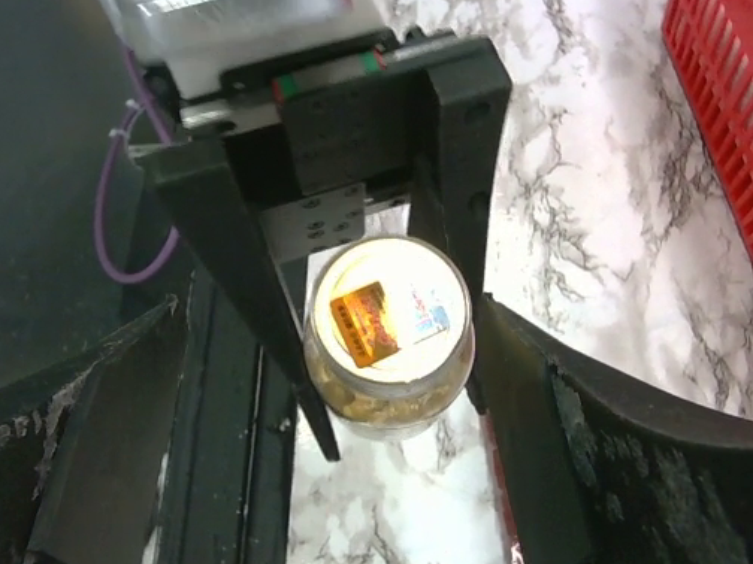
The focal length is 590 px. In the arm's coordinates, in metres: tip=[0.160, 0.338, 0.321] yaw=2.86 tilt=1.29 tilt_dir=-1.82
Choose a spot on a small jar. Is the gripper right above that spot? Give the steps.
Small jar: pixel (387, 340)
Where the gripper would land: (329, 317)
Gap right in the picture ≈ 0.015 m
Gap up in the picture ≈ -0.008 m
Picture right, in the arm's axes = (cos(yaw), sin(yaw)) = (cos(2.86), sin(2.86)) = (-0.961, 0.278)
Picture up, in the arm's axes = (-sin(yaw), cos(yaw)) = (-0.278, -0.961)
Move = gap right · picture right + gap up · picture up = 0.015 · (-0.961, 0.278) + (-0.008) · (-0.278, -0.961) = (-0.012, 0.012) m
Target = tip + move = (0.160, 0.338) + (-0.012, 0.012) = (0.148, 0.350) m
Distance to move = √((-0.012)² + 0.012²) = 0.017 m
Lined up (within 0.02 m)? 0.017 < 0.02, so yes
